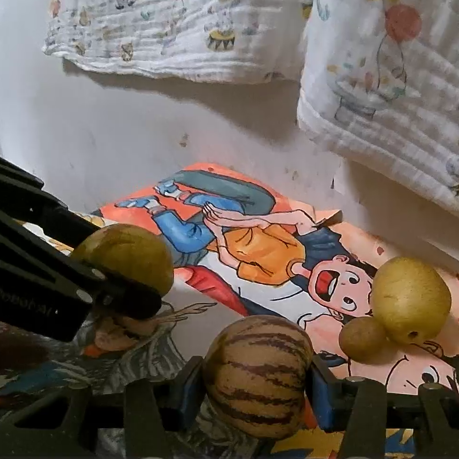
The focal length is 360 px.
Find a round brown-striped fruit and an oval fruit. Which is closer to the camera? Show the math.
Round brown-striped fruit: pixel (255, 366), depth ≈ 11.8 cm
Oval fruit: pixel (410, 297), depth ≈ 20.6 cm
Compare the depths: 11.8 < 20.6
Answer: round brown-striped fruit
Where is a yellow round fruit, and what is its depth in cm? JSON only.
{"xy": [129, 251], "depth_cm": 17.3}
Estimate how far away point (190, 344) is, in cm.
20.3
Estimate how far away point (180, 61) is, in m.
0.309
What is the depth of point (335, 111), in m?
0.203
